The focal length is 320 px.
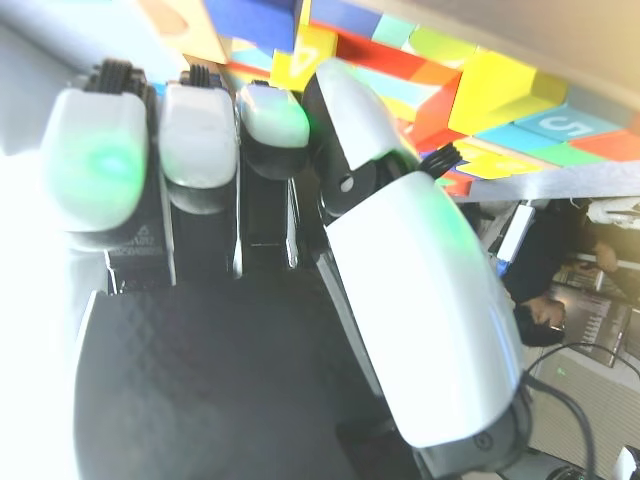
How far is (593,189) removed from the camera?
328 mm

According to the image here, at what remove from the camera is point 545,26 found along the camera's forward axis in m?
0.097

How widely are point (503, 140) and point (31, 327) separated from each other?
513 millimetres

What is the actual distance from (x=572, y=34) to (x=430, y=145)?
10.7 centimetres

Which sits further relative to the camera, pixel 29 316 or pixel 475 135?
pixel 29 316

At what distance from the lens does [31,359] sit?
37.0 centimetres

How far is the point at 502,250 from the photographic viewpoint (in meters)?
0.495

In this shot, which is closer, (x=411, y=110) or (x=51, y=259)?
(x=411, y=110)

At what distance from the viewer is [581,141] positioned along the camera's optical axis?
13.8cm

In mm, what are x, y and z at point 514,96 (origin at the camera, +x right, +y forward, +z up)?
(73, 117, 59)

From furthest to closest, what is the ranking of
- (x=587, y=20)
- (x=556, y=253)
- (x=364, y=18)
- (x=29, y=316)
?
(x=556, y=253) > (x=29, y=316) > (x=364, y=18) > (x=587, y=20)

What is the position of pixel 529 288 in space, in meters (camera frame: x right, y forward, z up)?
(0.944, 1.424, -0.175)

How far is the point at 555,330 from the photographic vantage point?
1404 millimetres

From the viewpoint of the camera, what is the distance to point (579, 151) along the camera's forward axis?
5.89 inches

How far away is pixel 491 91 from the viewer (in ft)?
0.439

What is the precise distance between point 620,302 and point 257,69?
2.041 m

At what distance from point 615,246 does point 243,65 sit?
1.588 m

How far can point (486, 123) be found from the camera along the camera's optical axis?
148 millimetres

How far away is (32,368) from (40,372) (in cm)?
1.1

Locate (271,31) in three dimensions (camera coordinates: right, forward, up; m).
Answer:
(-0.019, 0.110, 0.078)

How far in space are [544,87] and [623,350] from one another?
1.990 metres

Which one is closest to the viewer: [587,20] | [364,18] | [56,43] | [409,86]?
[587,20]
